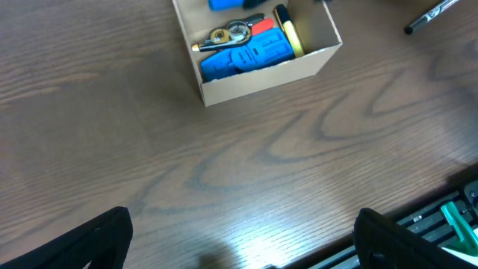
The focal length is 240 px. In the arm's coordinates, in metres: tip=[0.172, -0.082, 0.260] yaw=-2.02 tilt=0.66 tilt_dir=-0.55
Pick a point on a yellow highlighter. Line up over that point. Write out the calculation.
Yellow highlighter: at (281, 13)
Where the gripper would land: (225, 193)
Offset right in the image: about 0.086 m
Offset up in the image: about 0.290 m
Image right, in the arm's axes = (cos(yaw), sin(yaw)) = (cos(-2.02), sin(-2.02)) = (-0.434, -0.901)
Image up, in the arm's axes = (-sin(yaw), cos(yaw)) = (0.901, -0.434)
Move = offset right * image right + offset up * image up = 0.086 * (-0.434, -0.901) + 0.290 * (0.901, -0.434) = (0.224, -0.203) m
New position = tip + move = (0.172, -0.082) + (0.224, -0.203) = (0.396, -0.285) m
Length of the move = sqrt(0.224^2 + (-0.203)^2) = 0.302 m
Lined up to begin with (within 0.02 m)? 0.302 >= 0.02, so no
